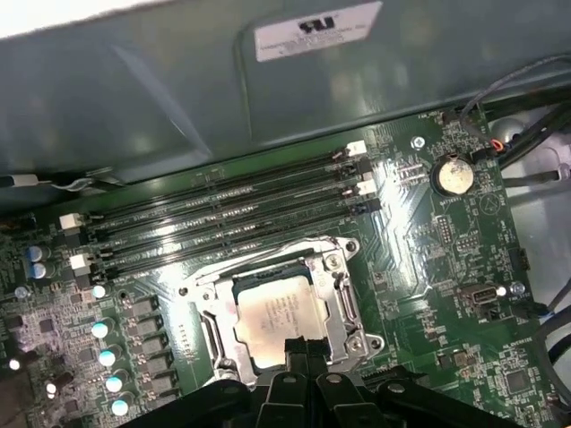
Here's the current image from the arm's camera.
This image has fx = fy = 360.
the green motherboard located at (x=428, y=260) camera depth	0.202m.
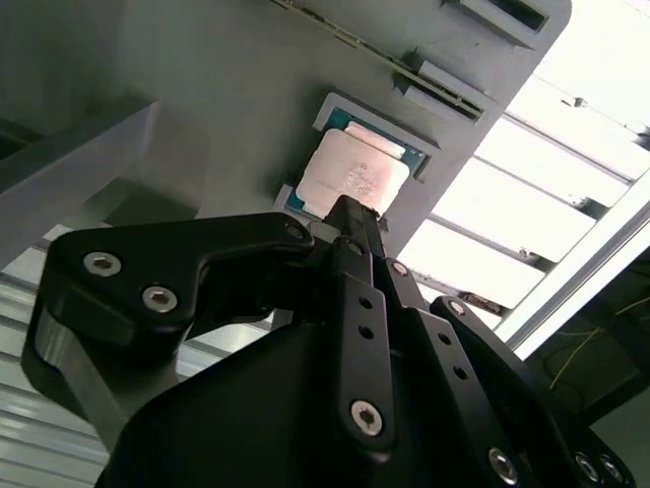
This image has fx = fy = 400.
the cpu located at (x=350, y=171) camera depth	0.183m.
